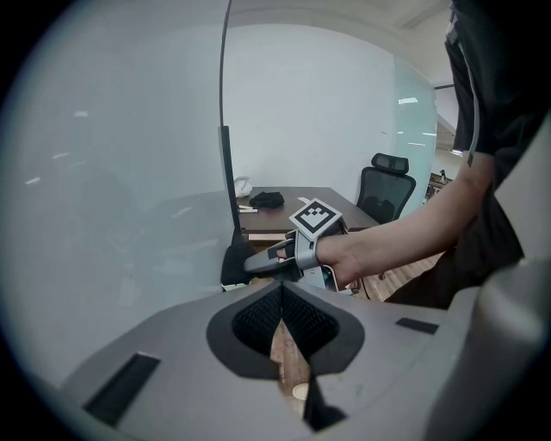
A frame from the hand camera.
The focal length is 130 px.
Going straight from the eraser @ (x=234, y=263) to the spot at pixel (x=333, y=120) covers 140.7 centimeters.
Going straight from the spot at pixel (x=198, y=160) to the spot at pixel (x=374, y=209) covers 136.8 centimeters.
Going straight from the spot at pixel (x=331, y=122) to the spot at pixel (x=205, y=261) covers 141.6 centimeters.
Going straight from the spot at pixel (x=356, y=211) to the spot at pixel (x=338, y=108) covers 100.7 centimeters.
By my estimate, the eraser @ (x=234, y=263) is 24.9 centimeters from the camera.
Seen from the camera, of the spot at pixel (x=338, y=108) and the spot at pixel (x=205, y=261) the further one is the spot at pixel (x=338, y=108).
